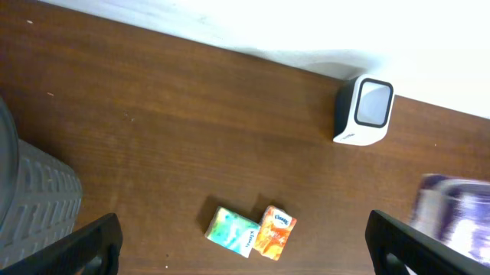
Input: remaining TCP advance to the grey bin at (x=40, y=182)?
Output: approx. 0.11 meters
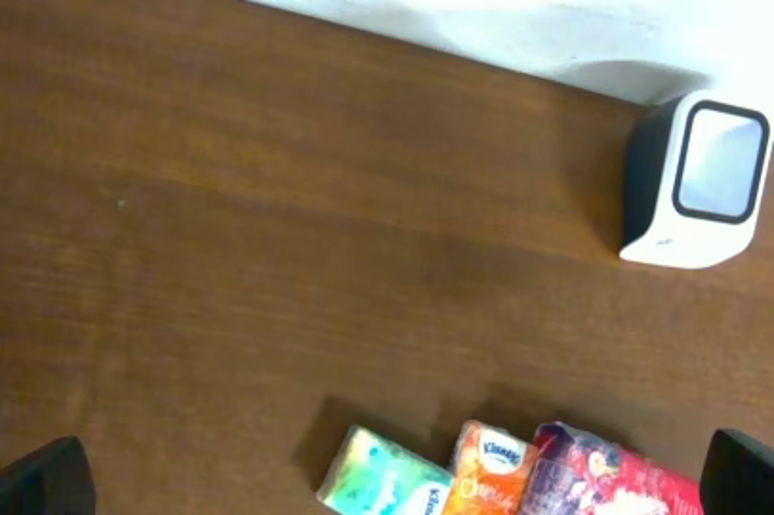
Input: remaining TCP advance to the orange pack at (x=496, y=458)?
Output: approx. 0.25 meters
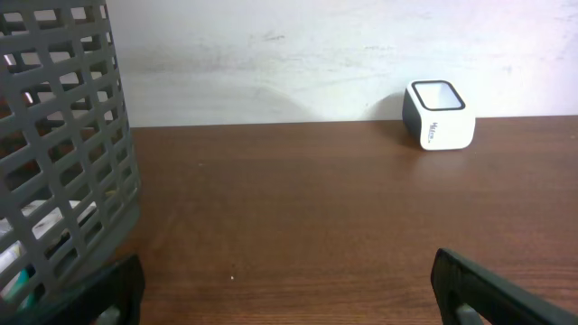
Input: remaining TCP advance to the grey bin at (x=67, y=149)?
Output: approx. 0.16 meters
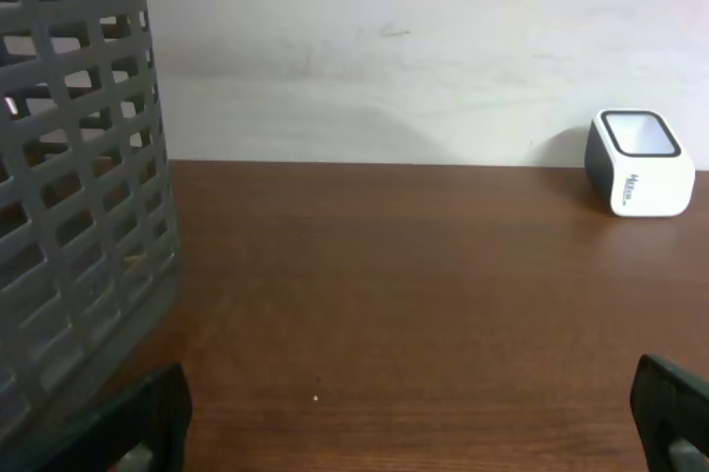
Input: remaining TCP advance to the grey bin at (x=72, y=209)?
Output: approx. 0.14 meters
